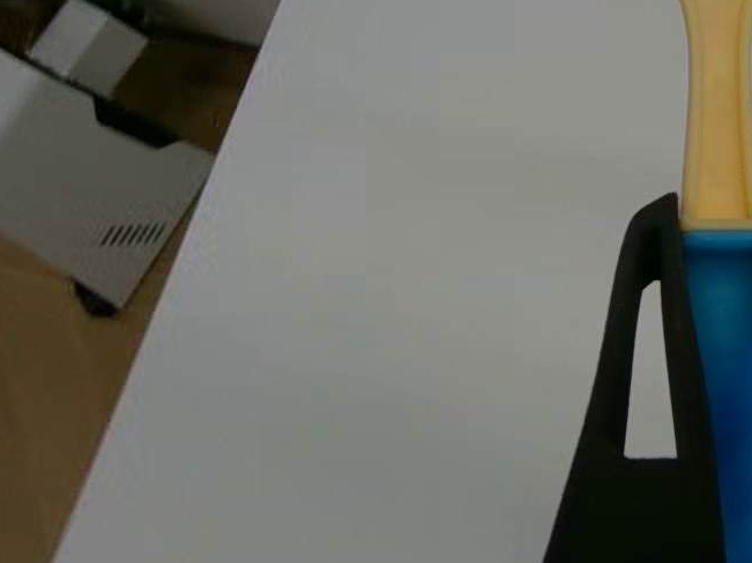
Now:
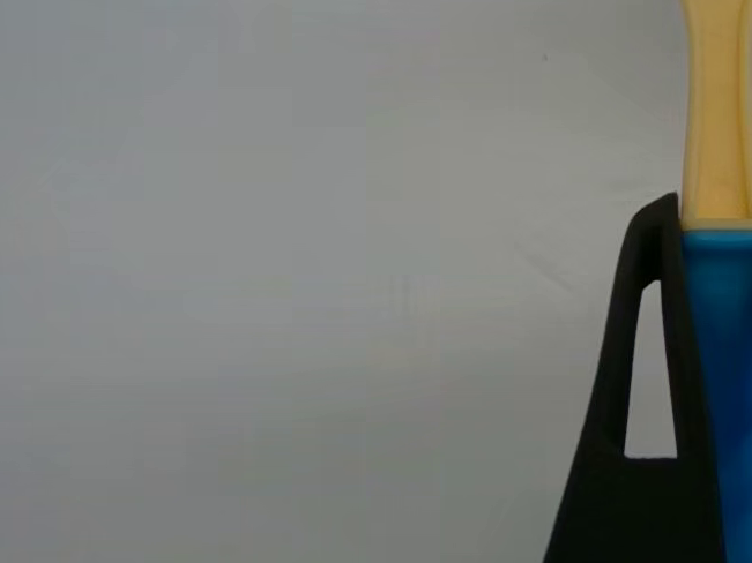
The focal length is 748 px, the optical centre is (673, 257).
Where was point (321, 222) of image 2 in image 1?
[471, 413]
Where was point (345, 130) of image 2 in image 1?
[506, 360]
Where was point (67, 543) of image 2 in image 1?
[257, 561]
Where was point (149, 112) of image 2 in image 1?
[400, 310]
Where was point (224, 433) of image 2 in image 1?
[367, 527]
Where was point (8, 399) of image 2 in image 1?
[260, 457]
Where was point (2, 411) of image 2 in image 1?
[255, 463]
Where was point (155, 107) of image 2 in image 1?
[404, 308]
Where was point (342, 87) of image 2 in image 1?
[513, 332]
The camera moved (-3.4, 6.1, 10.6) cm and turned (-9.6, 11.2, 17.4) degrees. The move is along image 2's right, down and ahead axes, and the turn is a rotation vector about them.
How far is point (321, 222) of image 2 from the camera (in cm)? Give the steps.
Same point in image 1: (471, 413)
Lens distortion: small
With the camera's turn undone = (471, 413) rotated by (9.6, -11.2, -17.4) degrees = (355, 371)
Disparity in y = 371 − 222 = 149 px
Pixels from centre = 371 − 257 = 114 px
Depth = (focal length × move down − pixels from centre × move ahead) ÷ disparity = (748 × 6.1 − 114 × 10.6) ÷ 149 = (4562.8 − 1208.4) ÷ 149 = 3354.4 ÷ 149 = 22.5 cm
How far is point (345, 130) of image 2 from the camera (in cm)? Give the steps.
Same point in image 1: (506, 360)
Lens distortion: small
With the camera's turn undone = (506, 360) rotated by (9.6, -11.2, -17.4) degrees = (371, 308)
Disparity in y = 308 − 130 = 178 px
Pixels from centre = 308 − 257 = 51 px
Depth = (focal length × move down − pixels from centre × move ahead) ÷ disparity = (748 × 6.1 − 51 × 10.6) ÷ 178 = (4562.8 − 540.6) ÷ 178 = 4022.2 ÷ 178 = 22.6 cm
